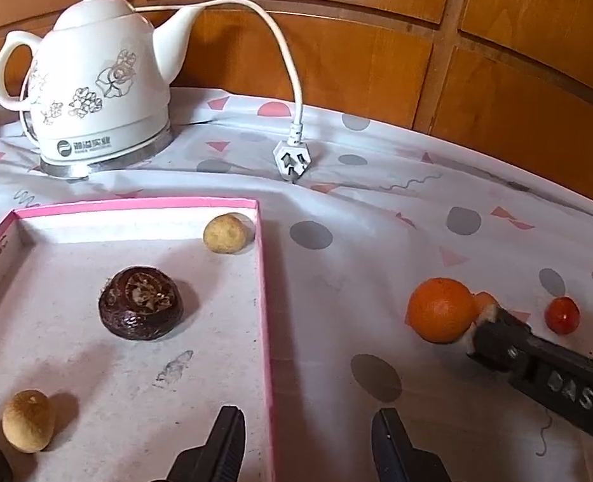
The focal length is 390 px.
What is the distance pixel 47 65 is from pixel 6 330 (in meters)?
0.244

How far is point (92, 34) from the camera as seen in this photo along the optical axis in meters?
0.281

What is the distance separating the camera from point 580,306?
0.898 ft

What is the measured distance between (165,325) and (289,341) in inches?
2.54

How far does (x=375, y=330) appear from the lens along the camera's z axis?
0.214 m

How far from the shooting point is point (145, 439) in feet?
0.471

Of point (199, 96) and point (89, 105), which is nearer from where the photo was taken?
point (89, 105)

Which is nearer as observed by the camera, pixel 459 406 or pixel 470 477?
pixel 470 477

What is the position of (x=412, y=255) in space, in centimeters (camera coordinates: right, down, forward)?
(8.4, 0.9, 27.6)

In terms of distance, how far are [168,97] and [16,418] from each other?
342mm

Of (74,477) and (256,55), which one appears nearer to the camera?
(74,477)

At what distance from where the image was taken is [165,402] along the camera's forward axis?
16.0cm

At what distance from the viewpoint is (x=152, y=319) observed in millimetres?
178

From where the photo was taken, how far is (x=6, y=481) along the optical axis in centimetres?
10.6

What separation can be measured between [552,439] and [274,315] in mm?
178

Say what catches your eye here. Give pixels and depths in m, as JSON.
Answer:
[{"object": "pink box", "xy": [225, 356], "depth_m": 0.185}]

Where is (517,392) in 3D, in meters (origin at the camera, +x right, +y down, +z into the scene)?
(0.131, 0.084, 0.192)

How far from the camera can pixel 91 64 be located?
0.285 meters
